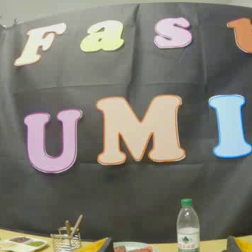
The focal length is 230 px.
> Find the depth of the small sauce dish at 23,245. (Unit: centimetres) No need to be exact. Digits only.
69
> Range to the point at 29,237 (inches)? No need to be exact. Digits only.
31
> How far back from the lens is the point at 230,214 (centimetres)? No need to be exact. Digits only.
78
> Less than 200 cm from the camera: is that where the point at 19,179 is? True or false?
true
